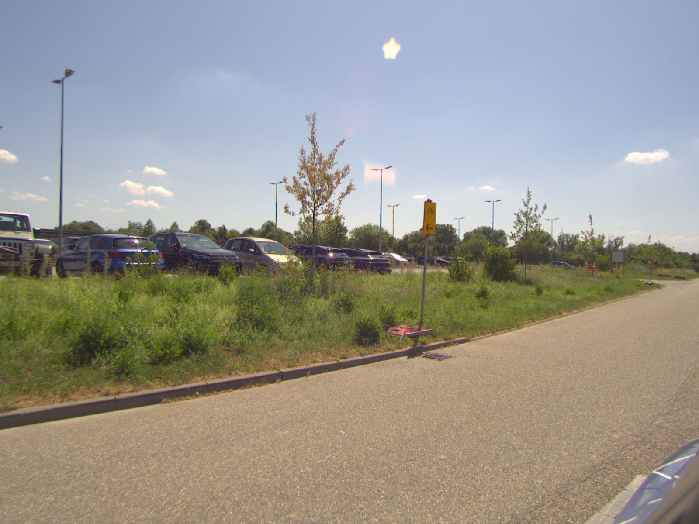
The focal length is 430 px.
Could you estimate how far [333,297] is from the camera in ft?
30.9

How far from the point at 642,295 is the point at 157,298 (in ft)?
74.3

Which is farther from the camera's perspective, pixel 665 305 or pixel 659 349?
pixel 665 305

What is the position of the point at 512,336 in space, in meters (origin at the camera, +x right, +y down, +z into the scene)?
(3.39, 1.50, 9.34)

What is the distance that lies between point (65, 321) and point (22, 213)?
6899 millimetres

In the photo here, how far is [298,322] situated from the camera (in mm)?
7676

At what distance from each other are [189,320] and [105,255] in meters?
6.13

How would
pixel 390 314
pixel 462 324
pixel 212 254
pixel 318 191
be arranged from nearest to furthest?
pixel 390 314 < pixel 462 324 < pixel 318 191 < pixel 212 254

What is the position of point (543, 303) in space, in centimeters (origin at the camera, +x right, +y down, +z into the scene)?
(609, 127, 1420)

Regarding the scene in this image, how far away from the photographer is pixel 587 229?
113 feet

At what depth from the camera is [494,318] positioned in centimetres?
1059

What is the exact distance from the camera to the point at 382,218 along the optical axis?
45.6 meters

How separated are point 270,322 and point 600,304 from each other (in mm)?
14111

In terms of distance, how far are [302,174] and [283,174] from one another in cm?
70

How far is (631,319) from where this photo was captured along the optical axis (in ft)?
41.2

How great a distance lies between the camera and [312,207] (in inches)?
444

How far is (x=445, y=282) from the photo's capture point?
16.3m

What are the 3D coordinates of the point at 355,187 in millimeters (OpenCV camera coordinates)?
(153, -1877, 11308)

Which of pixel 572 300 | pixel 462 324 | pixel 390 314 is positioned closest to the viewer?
pixel 390 314

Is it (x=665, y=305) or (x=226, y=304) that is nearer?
(x=226, y=304)

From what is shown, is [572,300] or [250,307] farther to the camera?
[572,300]

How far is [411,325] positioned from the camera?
823 centimetres

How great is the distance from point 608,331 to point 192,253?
1116 centimetres
